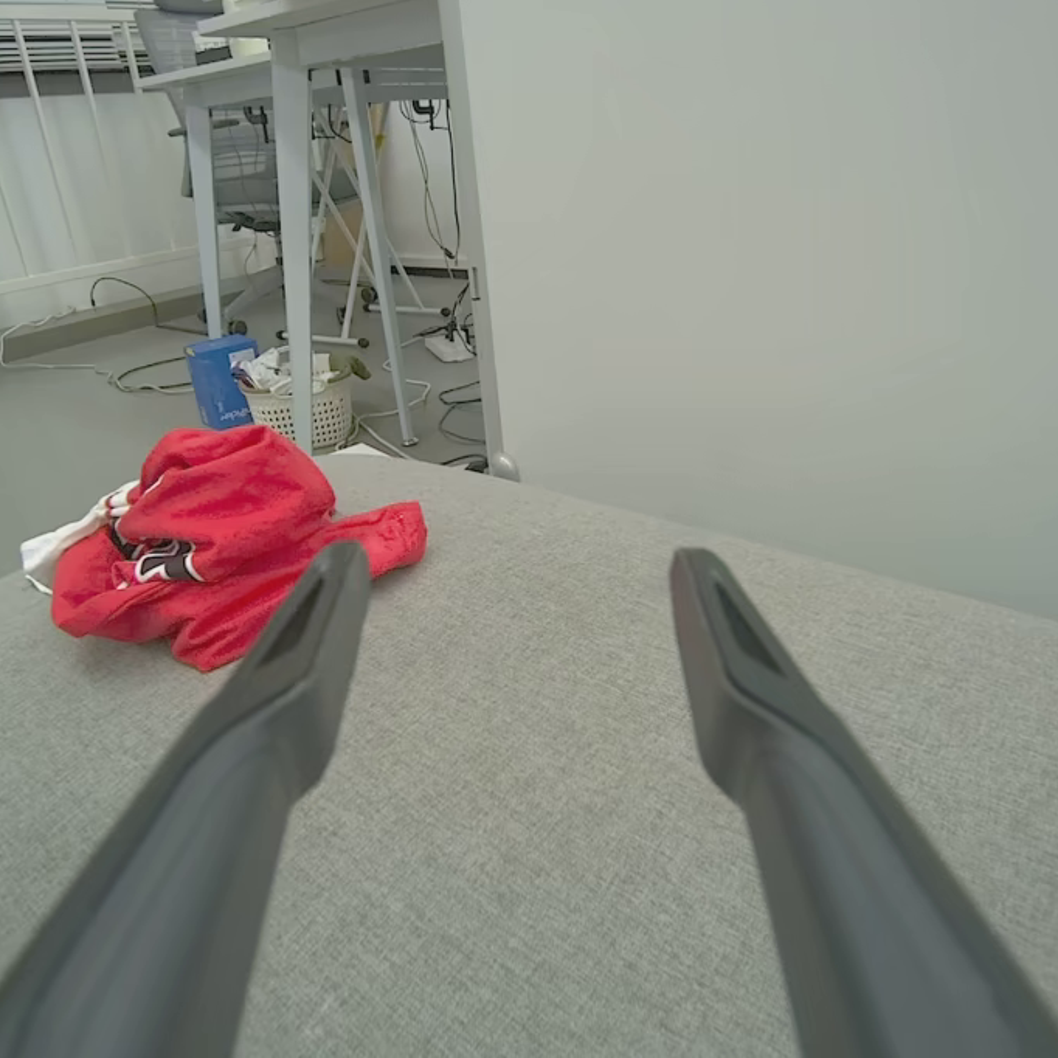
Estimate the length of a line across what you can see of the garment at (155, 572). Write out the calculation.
Real size ≈ 13.9 cm
Opposite edges: (57, 625), (326, 480)
Size in the image = √((326 - 57)² + (625 - 480)²) = 306 px
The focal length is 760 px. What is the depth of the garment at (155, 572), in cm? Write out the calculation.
Depth = focal length · real size / size in the image = 760 · 13.9 / 306 = 34.5 cm
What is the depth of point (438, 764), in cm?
28.8
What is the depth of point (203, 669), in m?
0.356
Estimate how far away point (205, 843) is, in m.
0.066
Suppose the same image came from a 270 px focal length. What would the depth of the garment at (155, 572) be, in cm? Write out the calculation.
Depth = focal length · real size / size in the image = 270 · 13.9 / 306 = 12.3 cm
